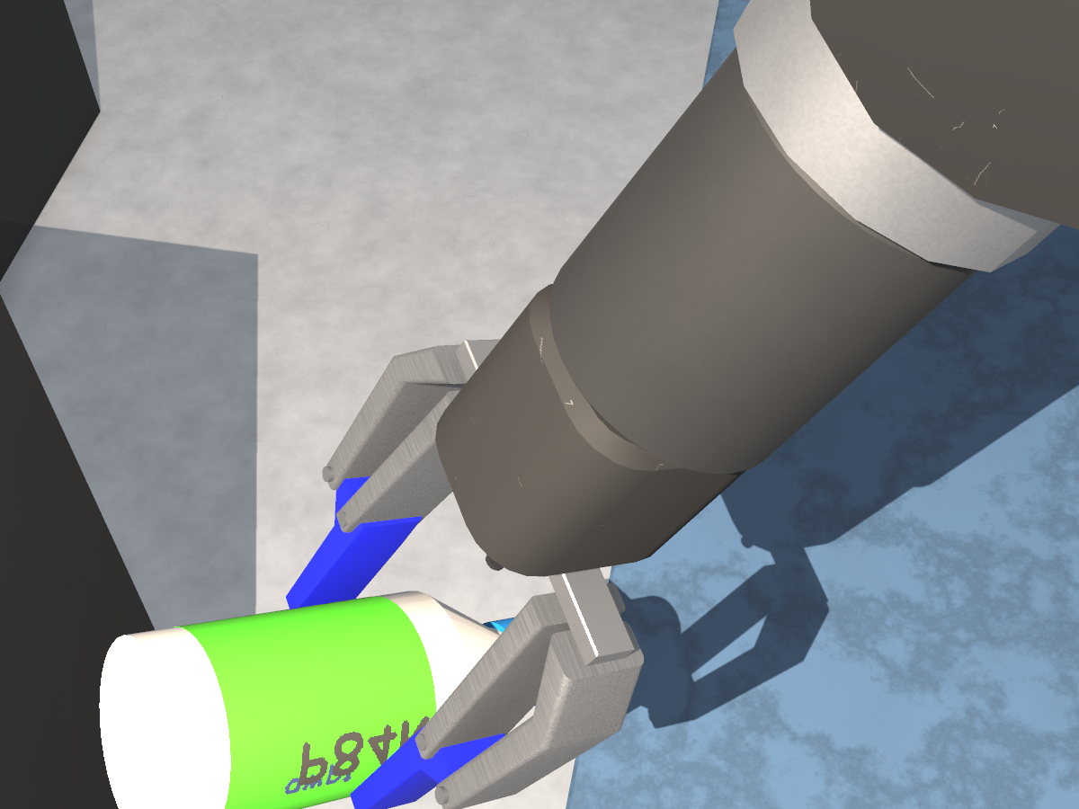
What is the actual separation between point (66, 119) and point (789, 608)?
190.6cm

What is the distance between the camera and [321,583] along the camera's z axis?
1.403 ft

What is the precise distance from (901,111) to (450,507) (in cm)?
171.3

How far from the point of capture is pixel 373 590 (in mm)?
1831

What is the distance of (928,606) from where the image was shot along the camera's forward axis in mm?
736

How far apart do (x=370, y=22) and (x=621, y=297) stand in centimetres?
242.0

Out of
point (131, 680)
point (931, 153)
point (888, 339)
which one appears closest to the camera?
point (931, 153)

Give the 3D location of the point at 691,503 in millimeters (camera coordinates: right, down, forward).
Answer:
(34, 23, 322)

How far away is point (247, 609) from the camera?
1816mm

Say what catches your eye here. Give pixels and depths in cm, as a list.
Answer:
- bottle [279,700]: 39.2 cm

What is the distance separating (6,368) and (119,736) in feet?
1.885

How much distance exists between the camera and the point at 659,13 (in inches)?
101.41

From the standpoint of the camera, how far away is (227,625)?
16.00 inches

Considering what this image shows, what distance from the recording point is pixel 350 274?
7.159 ft

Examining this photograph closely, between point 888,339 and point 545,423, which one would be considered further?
point 545,423

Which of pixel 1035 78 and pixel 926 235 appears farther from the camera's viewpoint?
pixel 926 235

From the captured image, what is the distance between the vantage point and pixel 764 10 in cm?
24.1

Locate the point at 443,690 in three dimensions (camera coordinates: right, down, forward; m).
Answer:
(-0.028, 0.085, 0.422)
